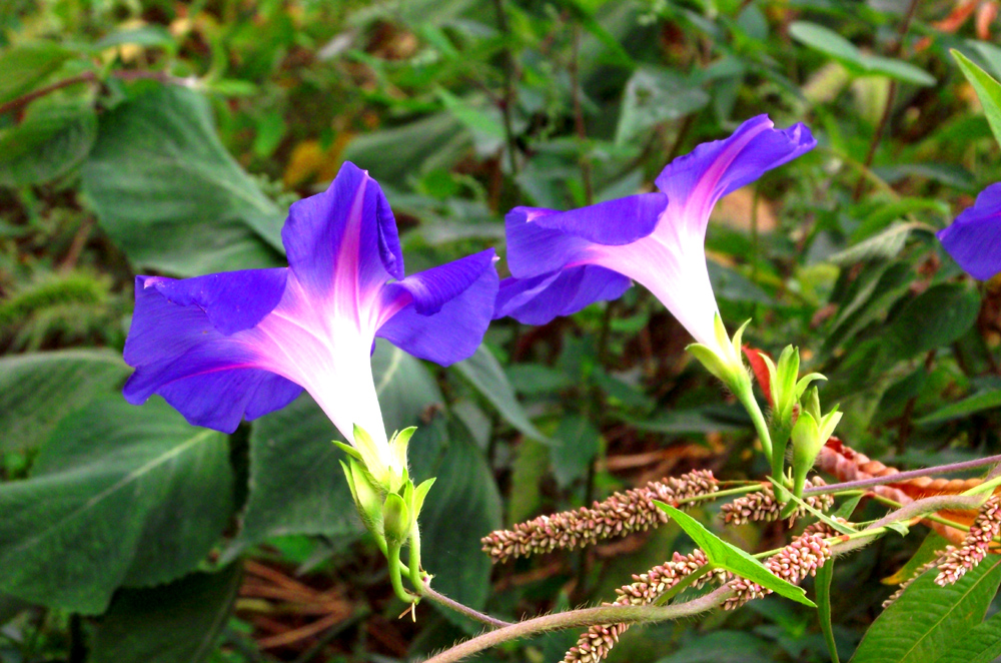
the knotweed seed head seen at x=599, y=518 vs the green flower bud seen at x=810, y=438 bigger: knotweed seed head
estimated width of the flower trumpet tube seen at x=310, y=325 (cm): 7
